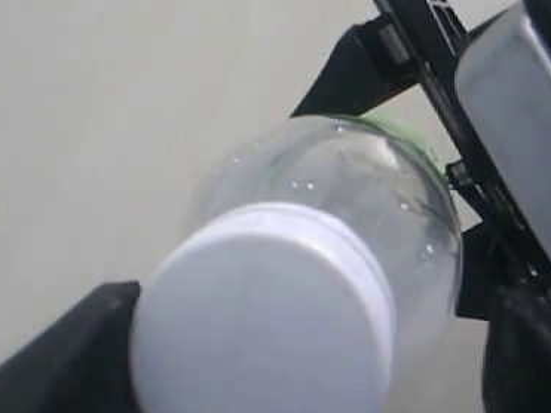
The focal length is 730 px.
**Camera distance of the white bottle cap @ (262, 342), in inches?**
4.2 inches.

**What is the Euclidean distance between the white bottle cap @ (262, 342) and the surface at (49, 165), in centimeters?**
27.1 centimeters.

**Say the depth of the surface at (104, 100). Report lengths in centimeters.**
35.7 centimeters.

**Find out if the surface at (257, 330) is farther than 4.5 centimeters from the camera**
Yes.

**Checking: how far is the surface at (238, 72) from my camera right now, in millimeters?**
349 millimeters.

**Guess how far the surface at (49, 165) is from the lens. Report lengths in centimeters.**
35.5 centimeters.

